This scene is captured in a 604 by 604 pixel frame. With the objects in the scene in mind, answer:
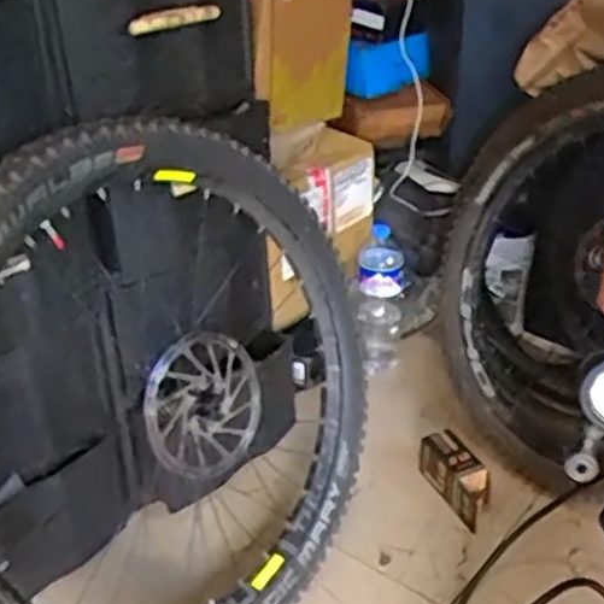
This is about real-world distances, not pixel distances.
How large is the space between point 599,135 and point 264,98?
633mm

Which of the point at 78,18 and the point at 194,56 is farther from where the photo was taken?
the point at 194,56

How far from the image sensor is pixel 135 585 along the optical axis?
1188mm

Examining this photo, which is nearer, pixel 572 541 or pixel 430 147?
pixel 572 541

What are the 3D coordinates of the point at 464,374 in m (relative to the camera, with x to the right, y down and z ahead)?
(0.284, 0.126, 1.443)

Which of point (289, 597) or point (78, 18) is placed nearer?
point (78, 18)

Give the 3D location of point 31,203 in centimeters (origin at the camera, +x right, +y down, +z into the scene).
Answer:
(-27.6, -10.2, 89.8)

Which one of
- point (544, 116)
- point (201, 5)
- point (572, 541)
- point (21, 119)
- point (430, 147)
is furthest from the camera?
point (430, 147)

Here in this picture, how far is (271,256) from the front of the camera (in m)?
1.408

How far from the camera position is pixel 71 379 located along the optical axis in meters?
1.144

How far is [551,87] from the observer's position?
150.2 cm

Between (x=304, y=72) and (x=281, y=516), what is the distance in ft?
2.360

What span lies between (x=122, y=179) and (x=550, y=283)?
936mm

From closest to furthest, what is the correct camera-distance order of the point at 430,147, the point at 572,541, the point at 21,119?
the point at 21,119 → the point at 572,541 → the point at 430,147

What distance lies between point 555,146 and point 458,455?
563 millimetres

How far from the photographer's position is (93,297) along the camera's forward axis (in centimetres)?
110.9

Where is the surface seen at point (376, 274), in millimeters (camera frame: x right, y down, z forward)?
(138, -51, 1530)

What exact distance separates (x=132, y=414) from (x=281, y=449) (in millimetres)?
283

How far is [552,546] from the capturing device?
125.2 centimetres

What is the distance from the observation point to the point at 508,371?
4.969 ft

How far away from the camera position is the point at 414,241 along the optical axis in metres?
1.640

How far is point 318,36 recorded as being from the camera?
141.0 cm

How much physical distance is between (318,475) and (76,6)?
69.7cm
